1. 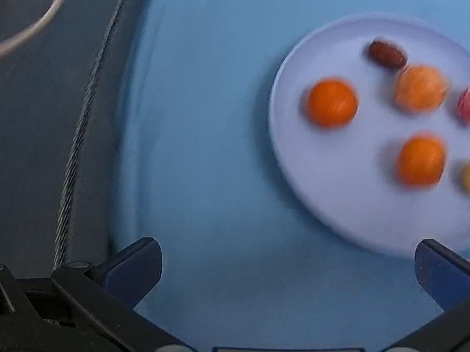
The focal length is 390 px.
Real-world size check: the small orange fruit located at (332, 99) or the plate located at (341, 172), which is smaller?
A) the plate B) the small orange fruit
B) the small orange fruit
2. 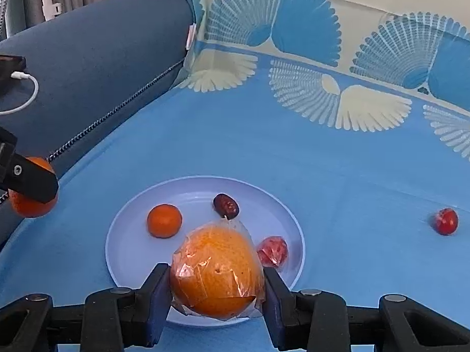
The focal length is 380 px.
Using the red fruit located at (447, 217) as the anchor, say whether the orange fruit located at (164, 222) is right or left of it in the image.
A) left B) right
A) left
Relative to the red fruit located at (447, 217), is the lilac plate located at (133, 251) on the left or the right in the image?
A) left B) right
A) left
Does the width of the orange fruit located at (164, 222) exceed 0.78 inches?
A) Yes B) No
A) Yes
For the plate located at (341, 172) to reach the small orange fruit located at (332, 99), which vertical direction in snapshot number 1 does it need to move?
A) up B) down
A) up
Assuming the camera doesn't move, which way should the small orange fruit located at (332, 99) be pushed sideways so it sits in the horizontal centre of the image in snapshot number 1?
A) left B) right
A) left
